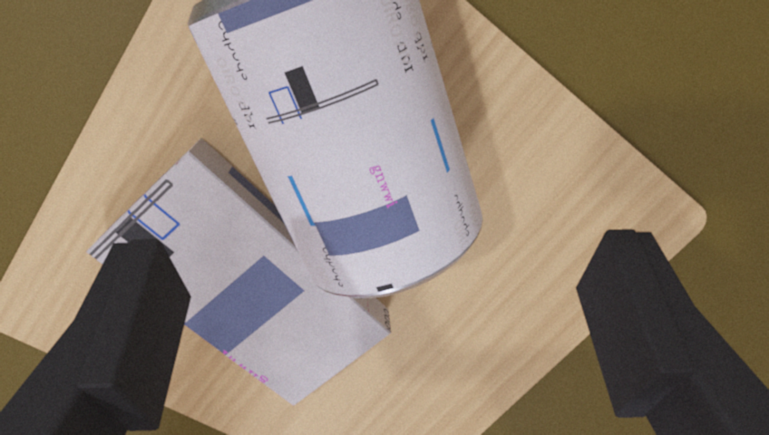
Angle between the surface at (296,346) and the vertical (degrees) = 90
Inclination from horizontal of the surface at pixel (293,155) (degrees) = 28
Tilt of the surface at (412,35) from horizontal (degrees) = 54
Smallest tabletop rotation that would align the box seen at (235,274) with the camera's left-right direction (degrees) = 49
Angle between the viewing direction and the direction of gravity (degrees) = 25
